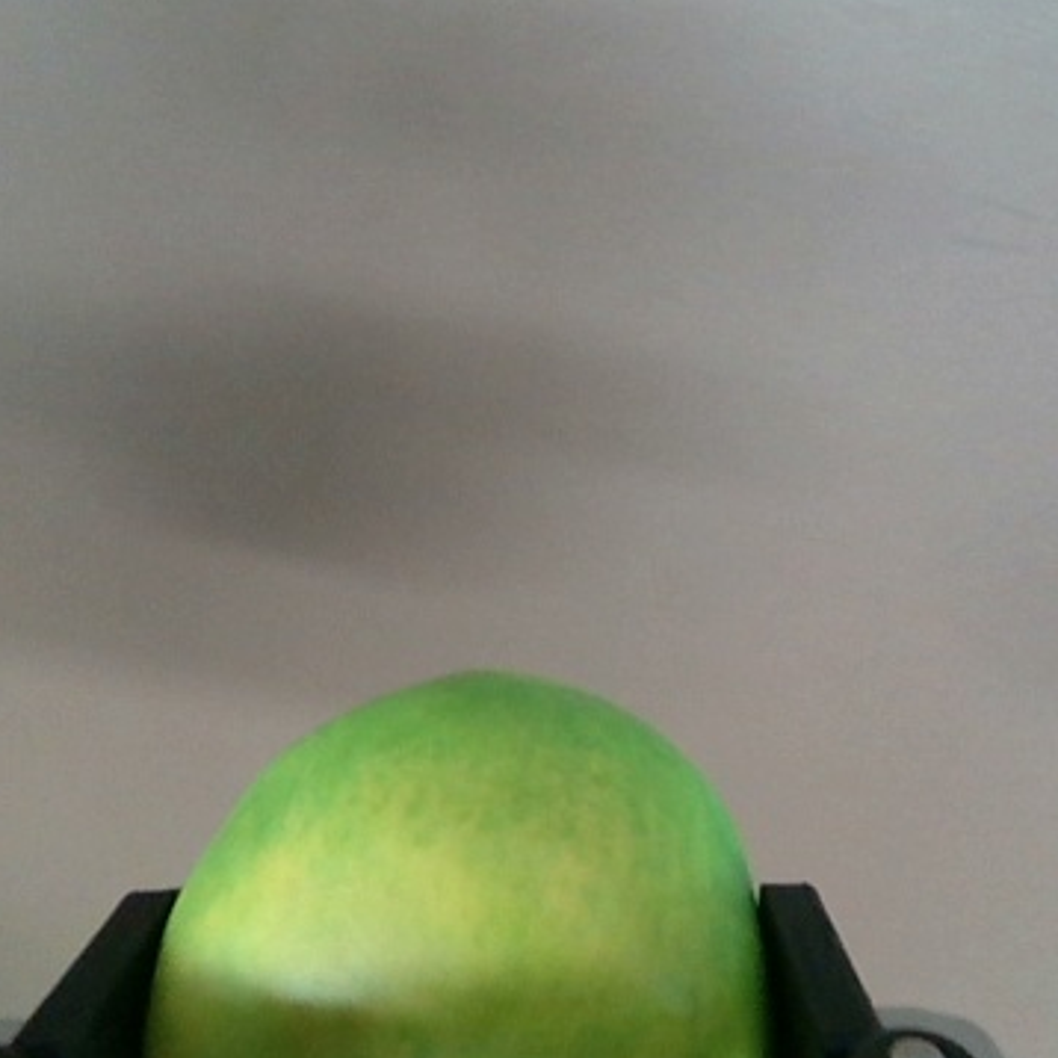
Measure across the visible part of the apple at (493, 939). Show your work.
Real size ≈ 7.1 cm
Edges: (166, 939), (758, 939)
Size in pixels = 758 - 166 = 592 px
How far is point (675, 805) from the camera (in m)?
0.150
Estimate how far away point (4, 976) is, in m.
0.521
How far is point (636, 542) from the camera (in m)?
0.382
